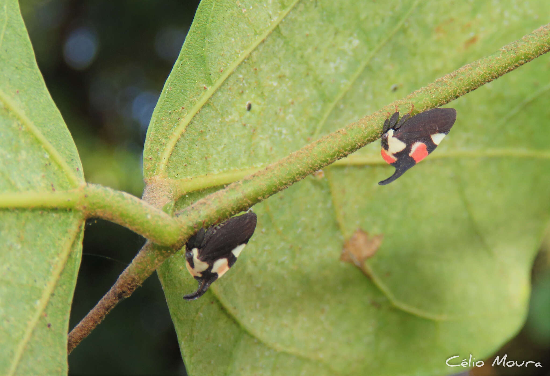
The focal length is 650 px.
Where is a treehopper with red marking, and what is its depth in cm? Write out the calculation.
Location: (413, 138)
Opposite edges: (378, 182), (453, 108)
Size in the image = sqrt((453 - 378)^2 + (182 - 108)^2) = 105 px
Real size: about 1.0 cm
Distance = focal length * real size / size in the image = 650 * 1.0 / 105 = 6.2 cm
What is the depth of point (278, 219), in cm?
7.1
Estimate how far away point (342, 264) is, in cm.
7.4
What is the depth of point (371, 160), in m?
0.073
